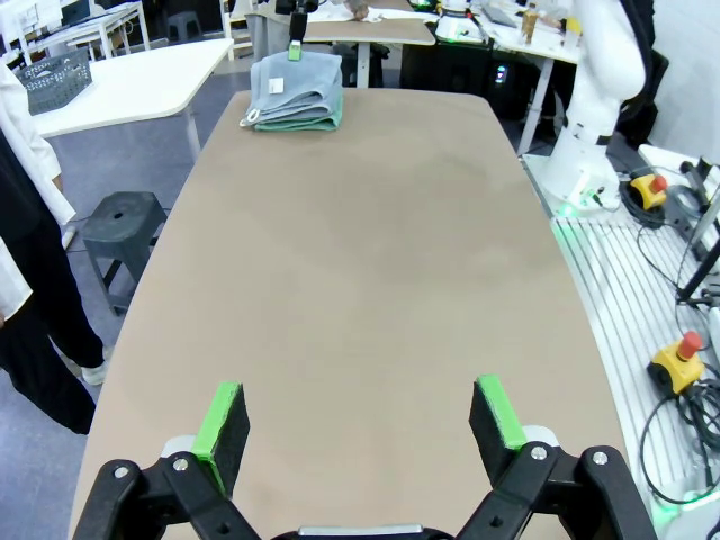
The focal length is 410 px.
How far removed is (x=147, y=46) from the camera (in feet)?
9.20

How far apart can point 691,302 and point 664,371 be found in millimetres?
254

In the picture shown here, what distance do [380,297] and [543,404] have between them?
0.758 ft

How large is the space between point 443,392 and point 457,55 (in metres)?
1.72

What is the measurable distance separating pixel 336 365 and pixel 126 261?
117.4cm

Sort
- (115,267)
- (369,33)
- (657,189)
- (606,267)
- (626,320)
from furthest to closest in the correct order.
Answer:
(115,267) > (369,33) > (657,189) > (606,267) > (626,320)

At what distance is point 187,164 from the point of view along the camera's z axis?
2.22 metres

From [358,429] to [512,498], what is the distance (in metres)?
0.33

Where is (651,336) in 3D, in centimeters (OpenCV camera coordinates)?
(55.5, 11.0, 62.5)

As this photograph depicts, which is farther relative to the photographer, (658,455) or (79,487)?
(658,455)

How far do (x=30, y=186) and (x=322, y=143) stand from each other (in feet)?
2.03

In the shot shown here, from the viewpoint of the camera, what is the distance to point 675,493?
0.42 metres

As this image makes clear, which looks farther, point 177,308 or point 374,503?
point 177,308

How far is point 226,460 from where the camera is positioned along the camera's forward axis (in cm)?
10.5

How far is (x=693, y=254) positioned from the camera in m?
0.77

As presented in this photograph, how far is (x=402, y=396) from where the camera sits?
413mm

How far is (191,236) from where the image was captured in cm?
56.1

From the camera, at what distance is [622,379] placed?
1.876ft

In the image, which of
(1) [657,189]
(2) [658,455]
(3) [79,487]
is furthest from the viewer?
(1) [657,189]

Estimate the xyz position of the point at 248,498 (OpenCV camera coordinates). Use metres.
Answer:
(-0.103, 0.208, 0.337)

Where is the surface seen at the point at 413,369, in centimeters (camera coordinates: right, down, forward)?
(6.1, 9.9, 43.4)

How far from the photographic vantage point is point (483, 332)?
46.6 cm

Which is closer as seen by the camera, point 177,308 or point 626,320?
point 177,308
